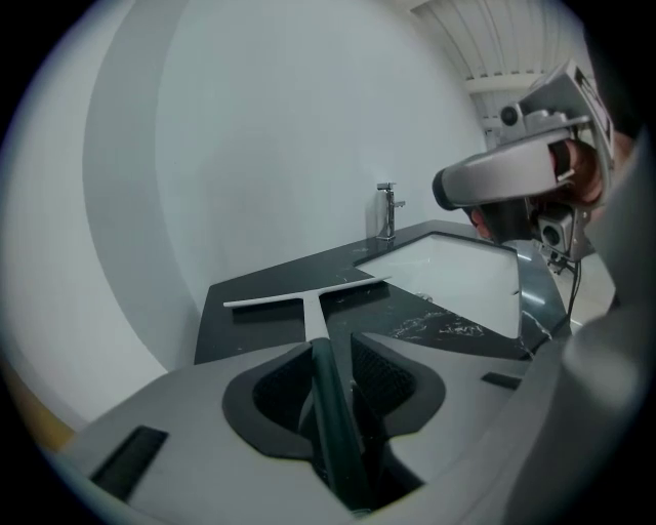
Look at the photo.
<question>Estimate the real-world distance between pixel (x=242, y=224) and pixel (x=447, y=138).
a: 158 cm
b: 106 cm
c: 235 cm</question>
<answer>b</answer>
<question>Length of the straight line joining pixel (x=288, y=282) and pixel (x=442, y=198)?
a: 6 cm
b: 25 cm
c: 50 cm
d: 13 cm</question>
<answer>b</answer>
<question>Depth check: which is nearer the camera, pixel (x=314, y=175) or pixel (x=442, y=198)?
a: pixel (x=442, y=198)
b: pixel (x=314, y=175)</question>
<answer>a</answer>
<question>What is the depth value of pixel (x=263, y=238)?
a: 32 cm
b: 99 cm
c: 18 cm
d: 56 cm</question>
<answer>a</answer>
